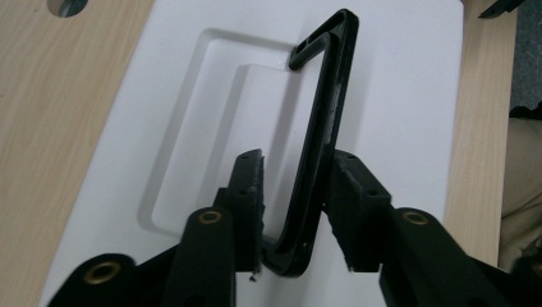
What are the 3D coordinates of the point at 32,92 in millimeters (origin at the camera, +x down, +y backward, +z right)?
(-68, -308, -267)

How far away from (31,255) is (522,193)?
57.6 cm

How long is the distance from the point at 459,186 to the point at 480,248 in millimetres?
61

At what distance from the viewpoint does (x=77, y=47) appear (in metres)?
0.319

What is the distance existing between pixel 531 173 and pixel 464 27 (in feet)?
0.701

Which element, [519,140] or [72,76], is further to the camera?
[519,140]

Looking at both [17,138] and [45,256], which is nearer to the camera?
[45,256]

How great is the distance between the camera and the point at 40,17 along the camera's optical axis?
0.331m

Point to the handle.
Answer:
(320, 137)

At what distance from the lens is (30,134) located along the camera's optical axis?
0.975 ft

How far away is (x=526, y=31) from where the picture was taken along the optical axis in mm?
1011

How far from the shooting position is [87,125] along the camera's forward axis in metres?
0.297

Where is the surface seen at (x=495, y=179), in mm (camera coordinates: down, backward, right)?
(26, -275, 224)

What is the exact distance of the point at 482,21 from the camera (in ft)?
1.028

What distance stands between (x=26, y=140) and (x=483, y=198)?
1.567ft

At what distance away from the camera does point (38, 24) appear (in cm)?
32.8

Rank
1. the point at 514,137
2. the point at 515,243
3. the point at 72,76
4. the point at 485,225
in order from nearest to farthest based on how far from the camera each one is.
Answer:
the point at 485,225, the point at 72,76, the point at 515,243, the point at 514,137

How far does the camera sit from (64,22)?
0.328 metres
